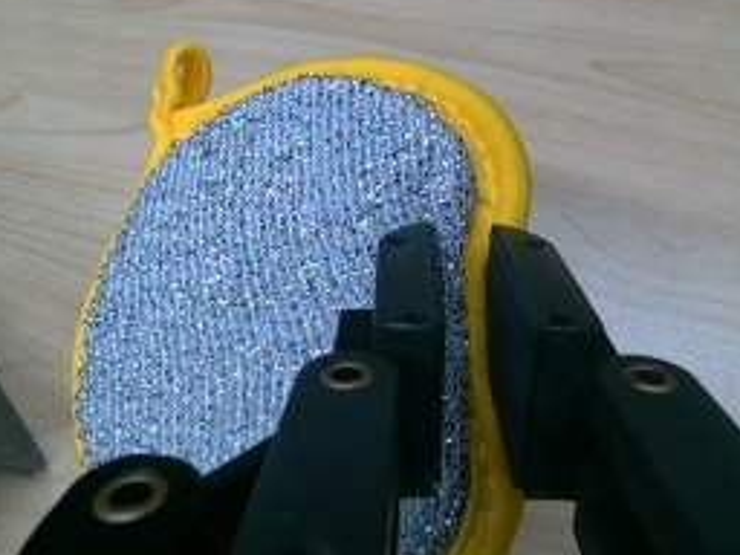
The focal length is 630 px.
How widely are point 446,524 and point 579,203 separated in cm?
13.1

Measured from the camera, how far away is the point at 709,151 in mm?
192

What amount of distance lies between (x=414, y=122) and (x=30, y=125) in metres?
0.198

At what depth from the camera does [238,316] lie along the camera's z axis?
0.121 meters

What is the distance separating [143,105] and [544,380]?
0.215m

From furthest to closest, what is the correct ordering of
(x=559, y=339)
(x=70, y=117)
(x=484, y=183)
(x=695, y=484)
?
1. (x=70, y=117)
2. (x=484, y=183)
3. (x=559, y=339)
4. (x=695, y=484)

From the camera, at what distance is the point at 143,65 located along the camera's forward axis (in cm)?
25.4

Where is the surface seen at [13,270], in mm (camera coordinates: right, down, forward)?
(-125, -3, 227)

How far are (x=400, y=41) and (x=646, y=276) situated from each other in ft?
0.409

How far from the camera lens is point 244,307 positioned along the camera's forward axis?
0.121 m

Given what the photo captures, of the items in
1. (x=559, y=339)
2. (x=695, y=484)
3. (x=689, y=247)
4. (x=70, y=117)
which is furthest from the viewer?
(x=70, y=117)

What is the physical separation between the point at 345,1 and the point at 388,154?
0.157 metres

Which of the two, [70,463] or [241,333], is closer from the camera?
[241,333]

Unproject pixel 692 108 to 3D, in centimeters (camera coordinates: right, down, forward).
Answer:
(10.7, -5.6, 19.9)

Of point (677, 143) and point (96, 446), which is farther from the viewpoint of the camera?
point (677, 143)

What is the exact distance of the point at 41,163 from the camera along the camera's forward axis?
0.798ft

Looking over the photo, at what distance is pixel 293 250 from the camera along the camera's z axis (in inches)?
4.75

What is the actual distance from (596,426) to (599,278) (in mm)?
120

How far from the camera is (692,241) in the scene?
18.2 cm

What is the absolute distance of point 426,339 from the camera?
0.077 meters

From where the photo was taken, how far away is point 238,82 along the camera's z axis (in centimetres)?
24.1

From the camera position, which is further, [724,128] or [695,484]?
[724,128]

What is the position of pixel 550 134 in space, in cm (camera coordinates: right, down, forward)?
(6.1, -4.8, 20.6)
